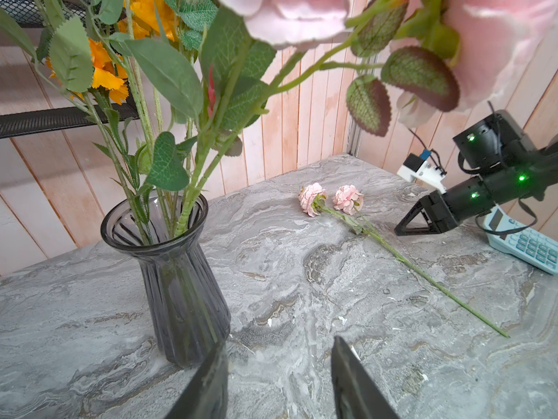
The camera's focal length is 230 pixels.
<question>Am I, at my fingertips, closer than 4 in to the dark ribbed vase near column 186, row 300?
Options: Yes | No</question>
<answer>No</answer>
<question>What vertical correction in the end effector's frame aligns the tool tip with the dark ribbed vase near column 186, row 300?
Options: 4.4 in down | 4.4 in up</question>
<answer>4.4 in down</answer>
